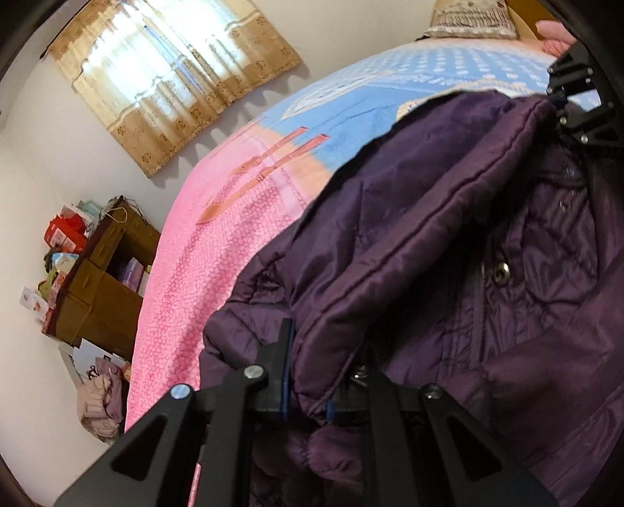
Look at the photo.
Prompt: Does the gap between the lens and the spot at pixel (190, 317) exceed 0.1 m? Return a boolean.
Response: true

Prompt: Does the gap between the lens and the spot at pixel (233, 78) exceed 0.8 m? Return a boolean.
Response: true

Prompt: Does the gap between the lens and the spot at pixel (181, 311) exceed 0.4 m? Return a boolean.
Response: false

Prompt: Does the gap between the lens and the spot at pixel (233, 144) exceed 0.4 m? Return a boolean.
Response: true

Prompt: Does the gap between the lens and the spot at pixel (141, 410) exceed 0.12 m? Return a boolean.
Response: true

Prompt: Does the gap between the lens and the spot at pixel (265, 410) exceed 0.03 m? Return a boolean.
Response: true

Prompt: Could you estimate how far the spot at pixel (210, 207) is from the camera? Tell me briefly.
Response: About 0.445 m.

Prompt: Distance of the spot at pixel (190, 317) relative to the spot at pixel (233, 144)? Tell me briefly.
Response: Around 0.725 m, point to point.

